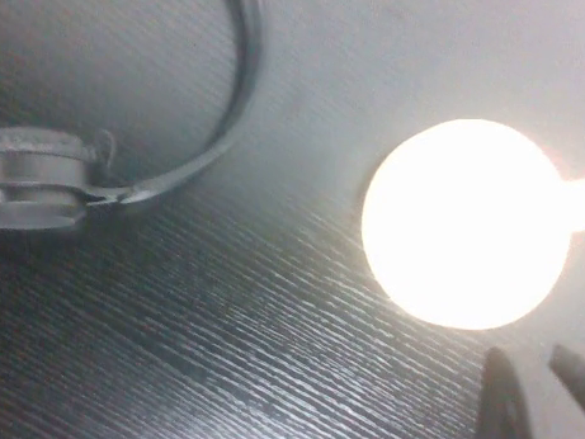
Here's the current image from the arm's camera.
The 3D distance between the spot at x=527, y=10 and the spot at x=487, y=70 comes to 0.048 m.
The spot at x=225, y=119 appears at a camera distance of 0.428 m.
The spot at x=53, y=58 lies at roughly 0.405 m from the camera.
